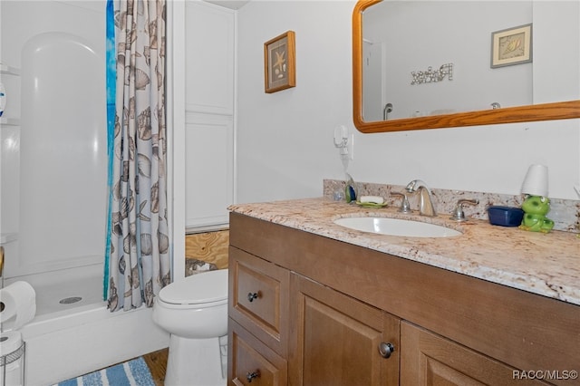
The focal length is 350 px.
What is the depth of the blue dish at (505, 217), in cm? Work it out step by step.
Opposite edges: (487, 214), (523, 217)
Physical span ≈ 10.2 cm
Span in the image = sqrt((523 - 487)^2 + (217 - 214)^2) = 36 px
Depth = focal length * physical span / span in the image = 350 * 10.2 / 36 = 99.2 cm
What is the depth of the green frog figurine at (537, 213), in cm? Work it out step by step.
Opposite edges: (537, 195), (537, 231)
Physical span ≈ 9.6 cm
Span in the image = 231 - 195 = 36 px
Depth = focal length * physical span / span in the image = 350 * 9.6 / 36 = 93.3 cm
